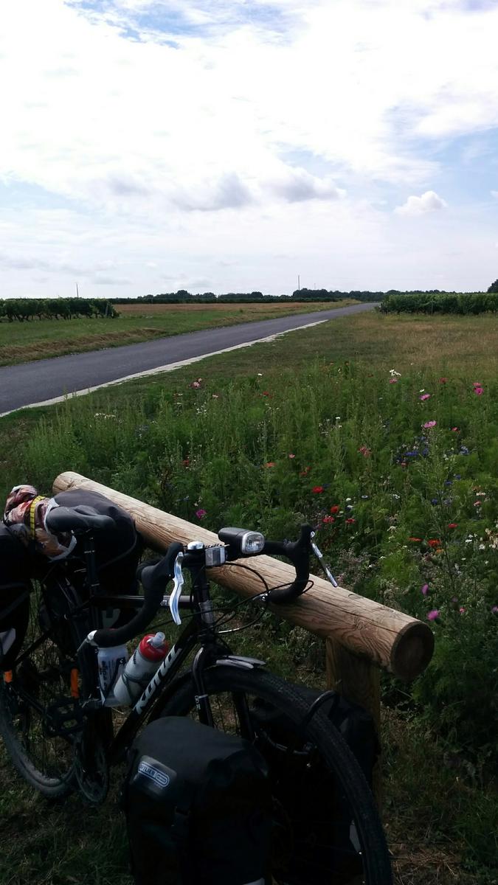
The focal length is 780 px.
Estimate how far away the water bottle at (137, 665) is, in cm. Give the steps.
Edge pixels: (163, 633), (117, 704)
Actual size ~ 27.0 cm
Apparent size = sqrt((163 - 117)**2 + (704 - 633)**2) = 85 px
Distance = focal length * actual size / apparent size = 780 * 27.0 / 85 = 247.8 cm
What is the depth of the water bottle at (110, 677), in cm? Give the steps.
Edge pixels: (111, 647), (115, 705)
Actual size ~ 20.5 cm
Apparent size = sqrt((115 - 111)**2 + (705 - 647)**2) = 58 px
Distance = focal length * actual size / apparent size = 780 * 20.5 / 58 = 275.7 cm
